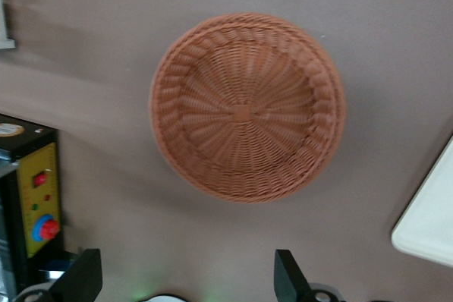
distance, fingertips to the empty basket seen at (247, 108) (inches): 14
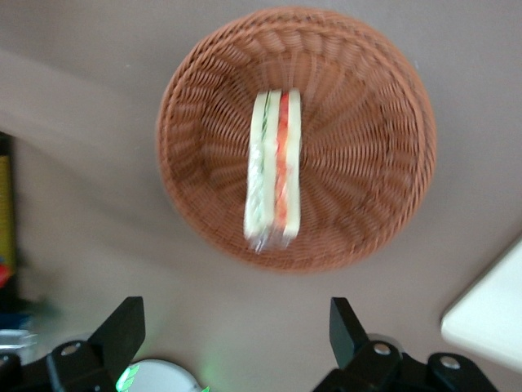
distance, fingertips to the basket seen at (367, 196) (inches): 11
